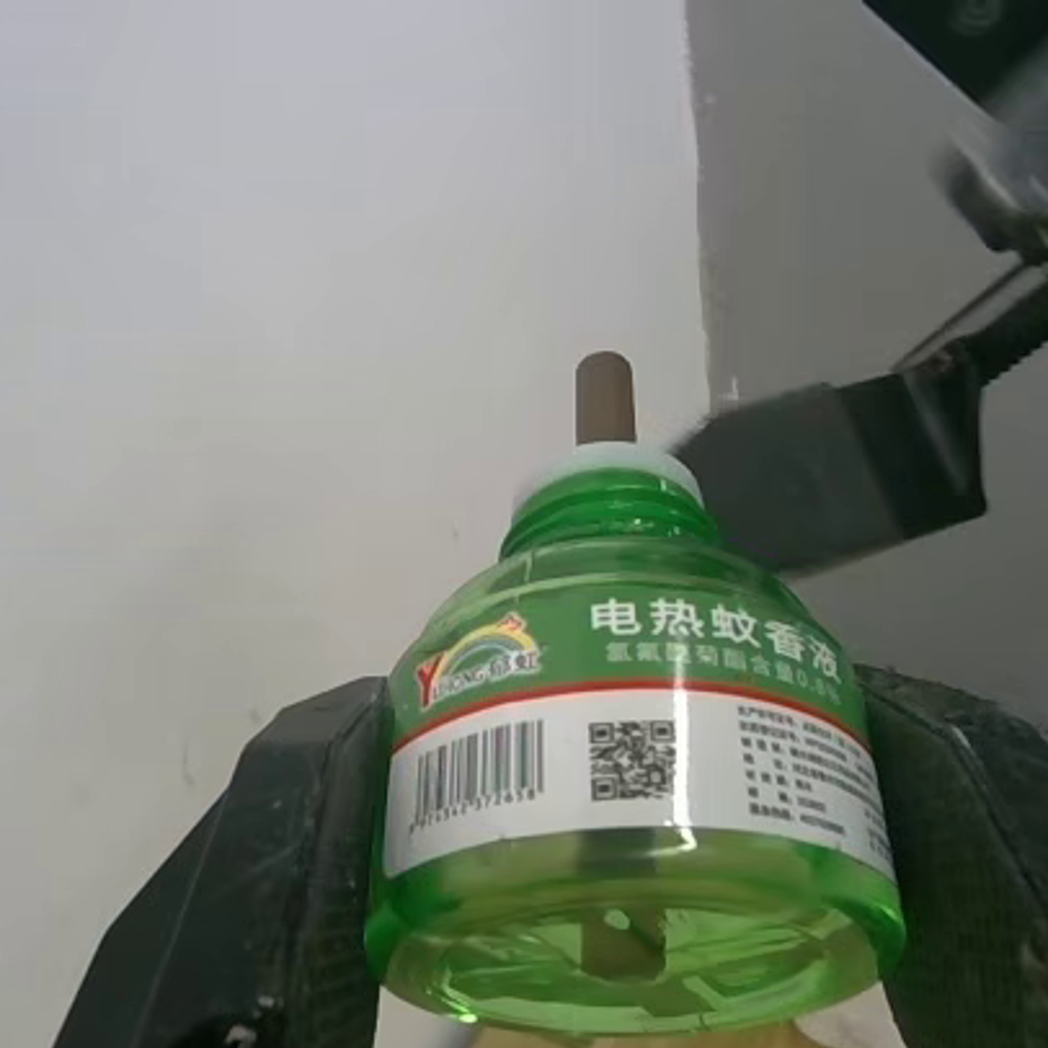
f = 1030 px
Quick check: width of the green liquid bottle, in centimetres?
3.7
Guess how far the white cap located at (x=587, y=458) is from the lens. I need it in centimetres.
10.4
The green liquid bottle — real length, in centimetres?
5.6
